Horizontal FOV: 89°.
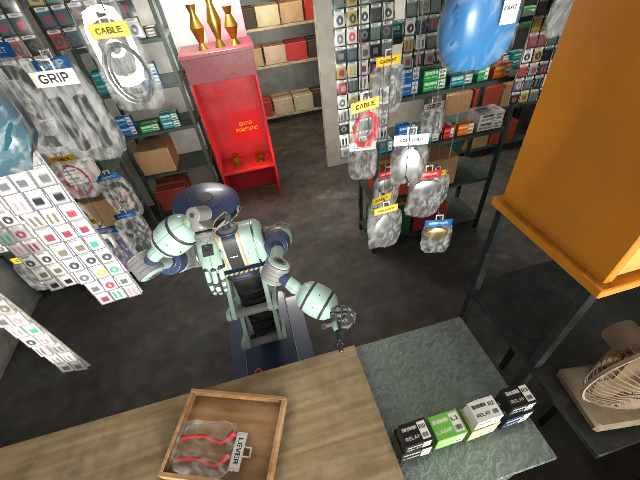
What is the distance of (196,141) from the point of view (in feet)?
10.96

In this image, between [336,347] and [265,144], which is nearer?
[336,347]

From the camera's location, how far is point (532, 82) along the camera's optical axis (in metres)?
1.88

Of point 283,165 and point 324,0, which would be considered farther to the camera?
point 283,165

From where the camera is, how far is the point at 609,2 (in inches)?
22.86

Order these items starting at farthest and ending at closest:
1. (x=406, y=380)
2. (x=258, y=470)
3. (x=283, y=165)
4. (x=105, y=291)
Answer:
1. (x=283, y=165)
2. (x=105, y=291)
3. (x=406, y=380)
4. (x=258, y=470)

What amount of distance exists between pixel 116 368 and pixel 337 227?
2.07 m

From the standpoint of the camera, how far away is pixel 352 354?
129.4cm

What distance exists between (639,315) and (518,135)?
331.5cm

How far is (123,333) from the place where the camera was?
2.46 metres

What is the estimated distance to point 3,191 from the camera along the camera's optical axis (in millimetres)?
1051

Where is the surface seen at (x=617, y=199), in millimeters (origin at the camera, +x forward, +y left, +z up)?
(648, -595, 81)

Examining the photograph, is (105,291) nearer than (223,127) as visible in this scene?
Yes

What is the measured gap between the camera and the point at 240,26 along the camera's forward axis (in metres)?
2.79

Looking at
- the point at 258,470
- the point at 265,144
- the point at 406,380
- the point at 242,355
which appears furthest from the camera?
the point at 265,144

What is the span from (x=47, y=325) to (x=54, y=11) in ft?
7.68

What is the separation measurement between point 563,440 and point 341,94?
217.5cm

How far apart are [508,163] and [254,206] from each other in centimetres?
287.0

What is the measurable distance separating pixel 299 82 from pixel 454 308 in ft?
14.35

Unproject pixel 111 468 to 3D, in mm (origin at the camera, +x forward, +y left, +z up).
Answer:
(1081, 695, -762)

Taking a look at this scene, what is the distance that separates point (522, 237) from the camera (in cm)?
280.1

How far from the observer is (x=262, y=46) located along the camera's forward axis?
174.53 inches

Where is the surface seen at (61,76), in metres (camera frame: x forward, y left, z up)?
(0.800, 0.638, 0.403)
